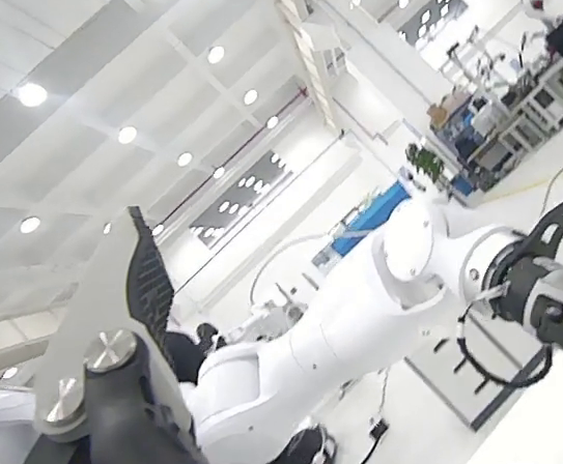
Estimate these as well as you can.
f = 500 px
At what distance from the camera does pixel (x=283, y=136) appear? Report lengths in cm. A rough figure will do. About 688 centimeters
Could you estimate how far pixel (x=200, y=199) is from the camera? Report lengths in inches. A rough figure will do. About 282 inches
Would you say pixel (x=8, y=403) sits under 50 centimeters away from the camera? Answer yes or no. No
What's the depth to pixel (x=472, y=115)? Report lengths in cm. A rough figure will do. About 606 centimeters
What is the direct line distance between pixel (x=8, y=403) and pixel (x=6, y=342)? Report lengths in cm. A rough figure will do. About 644 centimeters
